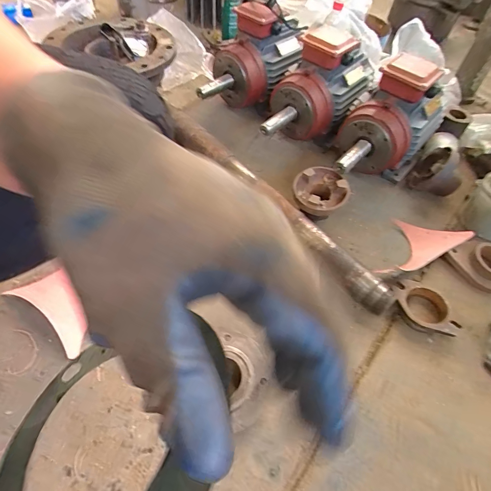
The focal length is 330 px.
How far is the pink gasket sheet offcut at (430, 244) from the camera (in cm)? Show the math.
Edge pixels: (394, 223), (474, 234)
Physical size ≈ 17.8 cm
Apparent size = sqrt((474 - 394)^2 + (234 - 223)^2) = 81 px
Depth = focal length * physical size / apparent size = 330 * 17.8 / 81 = 72.5 cm
